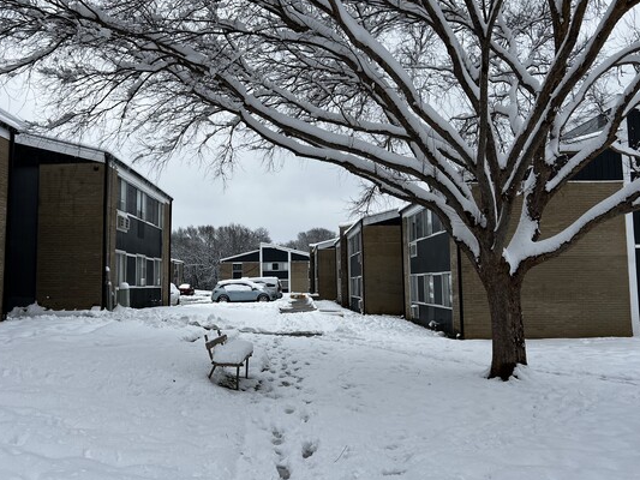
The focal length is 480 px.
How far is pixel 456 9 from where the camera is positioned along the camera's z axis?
820cm

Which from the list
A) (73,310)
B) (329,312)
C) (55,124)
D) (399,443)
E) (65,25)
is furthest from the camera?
(329,312)

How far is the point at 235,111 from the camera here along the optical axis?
7721mm

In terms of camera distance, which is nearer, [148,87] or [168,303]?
[148,87]

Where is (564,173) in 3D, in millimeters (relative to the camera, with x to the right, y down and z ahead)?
(3927, -1071, 7859)

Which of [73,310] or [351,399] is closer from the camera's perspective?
[351,399]

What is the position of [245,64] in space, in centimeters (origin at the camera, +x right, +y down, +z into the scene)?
(-124, -291, 782)

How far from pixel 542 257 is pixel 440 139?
2629 mm

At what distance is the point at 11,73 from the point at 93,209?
421 inches

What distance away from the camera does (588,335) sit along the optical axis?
49.5ft

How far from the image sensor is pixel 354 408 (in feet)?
21.2

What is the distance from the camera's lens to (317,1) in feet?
20.3

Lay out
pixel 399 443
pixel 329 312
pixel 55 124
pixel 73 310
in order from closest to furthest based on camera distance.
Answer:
1. pixel 399 443
2. pixel 55 124
3. pixel 73 310
4. pixel 329 312

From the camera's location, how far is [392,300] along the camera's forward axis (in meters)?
23.8

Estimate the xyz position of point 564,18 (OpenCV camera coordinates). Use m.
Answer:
(3.26, -2.96, 6.52)

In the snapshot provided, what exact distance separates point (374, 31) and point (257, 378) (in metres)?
6.66

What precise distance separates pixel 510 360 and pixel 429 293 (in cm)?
1115

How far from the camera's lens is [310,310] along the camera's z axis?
2548cm

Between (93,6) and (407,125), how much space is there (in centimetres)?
457

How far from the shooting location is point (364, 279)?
2383 cm

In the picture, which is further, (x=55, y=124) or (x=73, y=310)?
(x=73, y=310)

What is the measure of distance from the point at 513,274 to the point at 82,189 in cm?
1515

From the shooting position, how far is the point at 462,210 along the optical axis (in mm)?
7747
